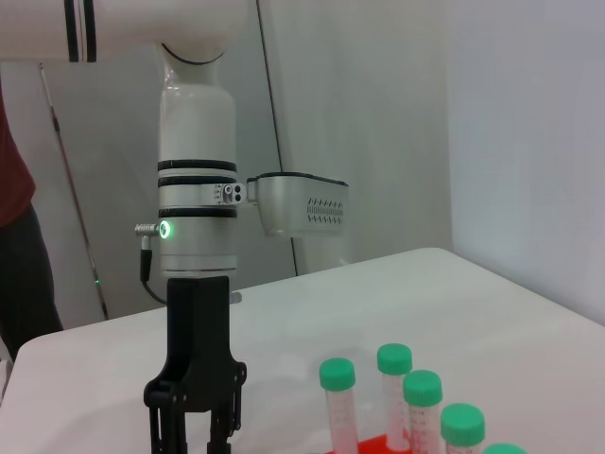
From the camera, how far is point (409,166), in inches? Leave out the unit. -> 41.7
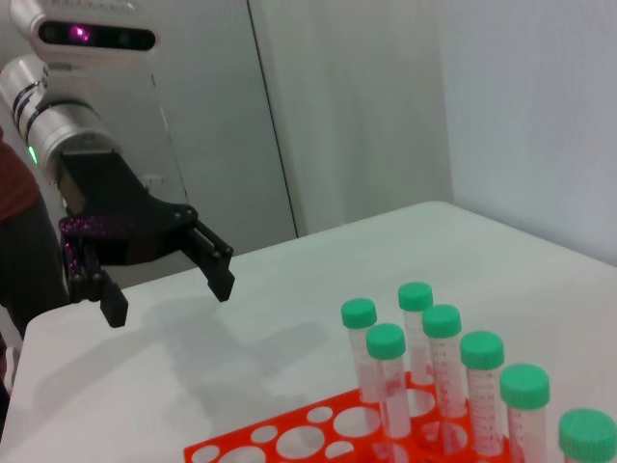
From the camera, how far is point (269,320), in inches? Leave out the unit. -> 24.1
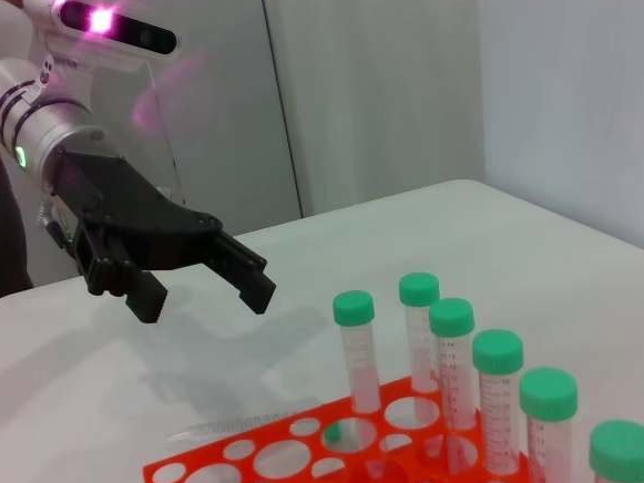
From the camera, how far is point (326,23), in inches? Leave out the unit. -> 51.8
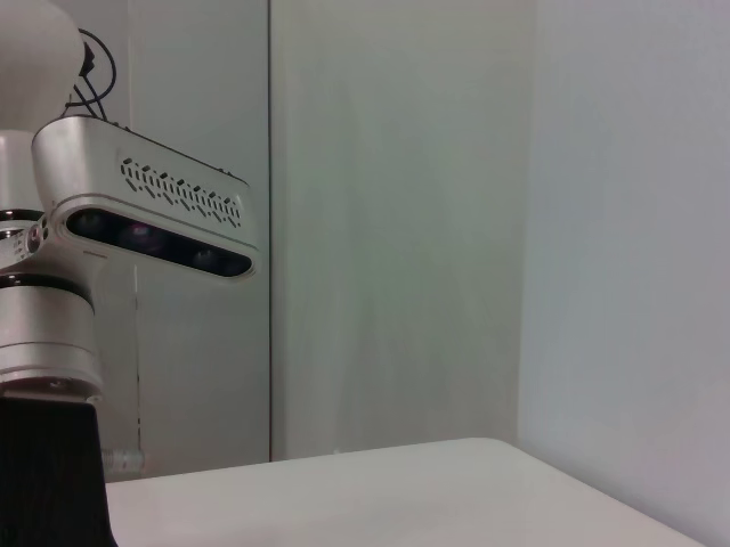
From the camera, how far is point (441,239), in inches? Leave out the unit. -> 38.3
